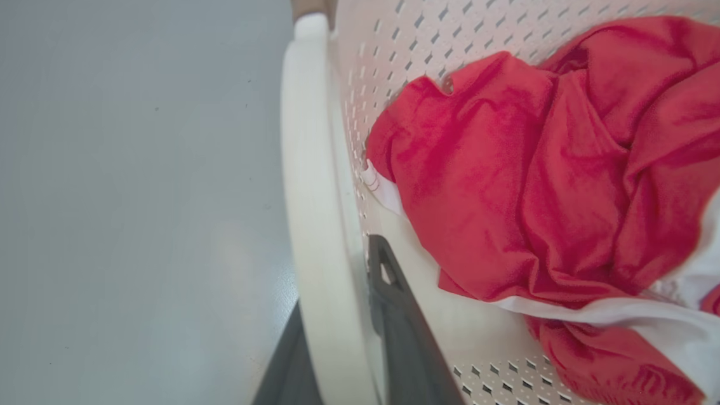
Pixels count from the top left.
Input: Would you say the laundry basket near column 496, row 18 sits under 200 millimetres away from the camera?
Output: Yep
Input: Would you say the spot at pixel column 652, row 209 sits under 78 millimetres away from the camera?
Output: Nope
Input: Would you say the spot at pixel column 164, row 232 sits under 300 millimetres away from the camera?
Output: Nope
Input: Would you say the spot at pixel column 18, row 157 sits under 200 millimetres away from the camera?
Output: Nope
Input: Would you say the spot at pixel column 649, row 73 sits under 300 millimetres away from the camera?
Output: Yep
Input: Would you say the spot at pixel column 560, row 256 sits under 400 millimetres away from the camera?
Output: Yep
